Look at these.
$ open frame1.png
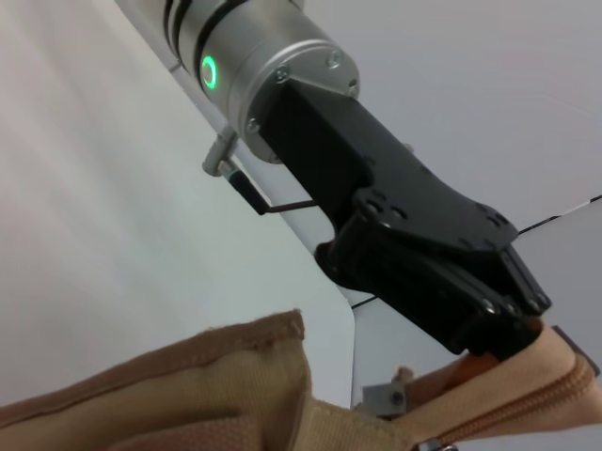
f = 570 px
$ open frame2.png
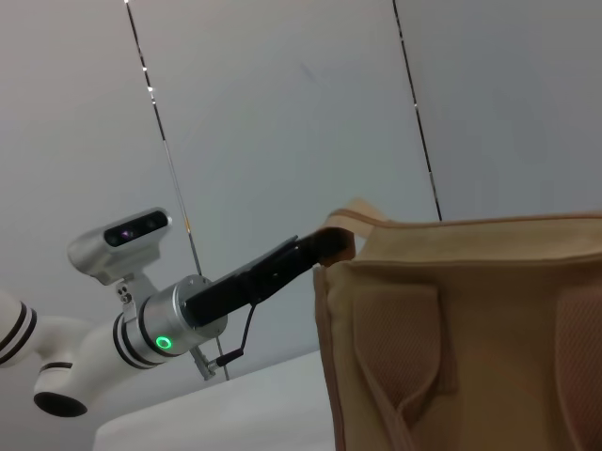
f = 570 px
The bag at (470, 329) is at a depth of 311 millimetres.
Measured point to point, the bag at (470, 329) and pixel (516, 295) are 35 millimetres apart.
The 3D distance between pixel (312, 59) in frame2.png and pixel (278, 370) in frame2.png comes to 459 millimetres.
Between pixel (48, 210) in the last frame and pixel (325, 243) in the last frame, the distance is 509 millimetres.
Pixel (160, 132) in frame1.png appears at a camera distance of 541 millimetres.
